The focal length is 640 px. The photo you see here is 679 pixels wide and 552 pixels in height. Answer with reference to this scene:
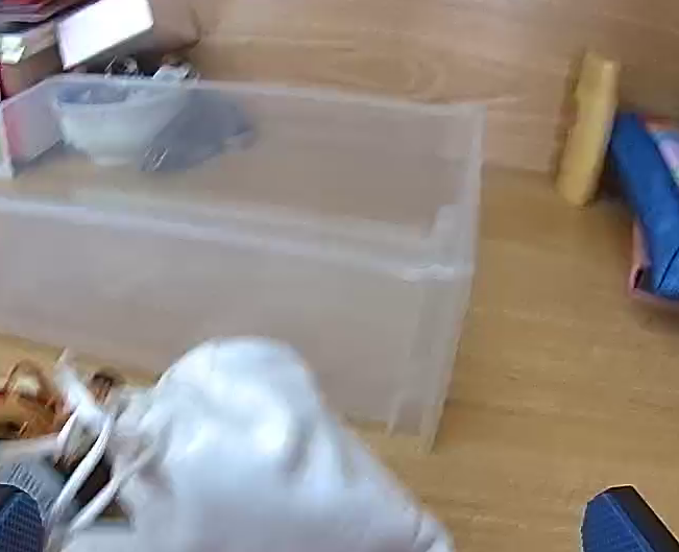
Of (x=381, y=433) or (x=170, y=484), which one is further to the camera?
(x=381, y=433)

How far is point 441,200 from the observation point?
34.9 centimetres

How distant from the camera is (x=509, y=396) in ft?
0.846

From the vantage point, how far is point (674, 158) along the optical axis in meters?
0.329

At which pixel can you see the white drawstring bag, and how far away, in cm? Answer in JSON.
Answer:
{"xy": [290, 508], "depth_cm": 12.6}

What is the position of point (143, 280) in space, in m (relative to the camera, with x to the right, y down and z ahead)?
(-0.069, 0.001, 0.222)

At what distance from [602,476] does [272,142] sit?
0.787ft

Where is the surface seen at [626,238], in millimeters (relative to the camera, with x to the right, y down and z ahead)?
(185, -26, 386)

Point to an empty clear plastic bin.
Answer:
(205, 236)

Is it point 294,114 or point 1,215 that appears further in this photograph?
point 294,114

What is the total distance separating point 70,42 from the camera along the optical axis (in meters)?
0.386

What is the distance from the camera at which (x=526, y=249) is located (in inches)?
14.22

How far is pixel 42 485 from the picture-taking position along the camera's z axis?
0.156 m

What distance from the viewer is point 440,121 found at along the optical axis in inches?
12.76

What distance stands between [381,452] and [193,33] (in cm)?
34.1

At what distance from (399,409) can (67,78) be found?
28.4 cm

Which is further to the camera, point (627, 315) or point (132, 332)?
point (627, 315)

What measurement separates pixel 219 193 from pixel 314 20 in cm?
15.1

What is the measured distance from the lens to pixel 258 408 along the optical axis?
0.135 meters
